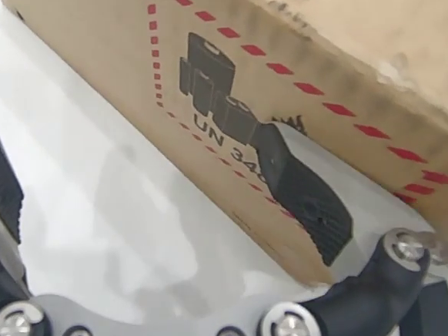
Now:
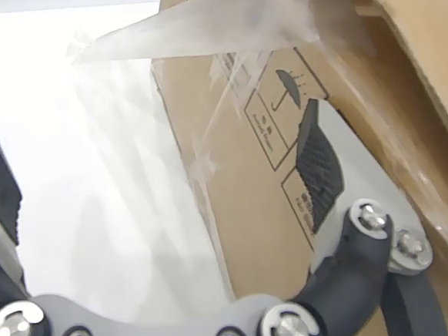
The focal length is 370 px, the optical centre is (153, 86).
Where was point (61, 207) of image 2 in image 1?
[25, 50]
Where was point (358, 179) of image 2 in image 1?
moved
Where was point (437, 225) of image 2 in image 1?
moved
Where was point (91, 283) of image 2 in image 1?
[50, 97]
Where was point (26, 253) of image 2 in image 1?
out of view
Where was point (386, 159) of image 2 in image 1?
moved
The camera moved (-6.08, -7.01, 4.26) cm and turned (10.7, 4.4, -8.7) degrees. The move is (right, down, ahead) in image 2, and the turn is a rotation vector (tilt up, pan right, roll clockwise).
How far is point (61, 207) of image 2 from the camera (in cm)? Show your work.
Same point in image 1: (25, 50)
Lens distortion: small
Without the rotation = (25, 50) rotated by (-10.7, -4.4, 8.7) degrees = (-5, 97)
Disparity in y = 97 - 207 = -110 px
Pixels from centre = 97 - 86 = 11 px
Depth = (focal length × move down - pixels from centre × move ahead) / disparity = (370 × (-7.01) - 11 × 4.26) / (-110) = (-2593.7 - 46.86) / (-110) = -2640.56 / (-110) = 24.0 cm
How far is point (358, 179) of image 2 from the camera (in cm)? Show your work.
Same point in image 1: it moved, so can't triangulate
Depth by eye ≈ 8.8 cm
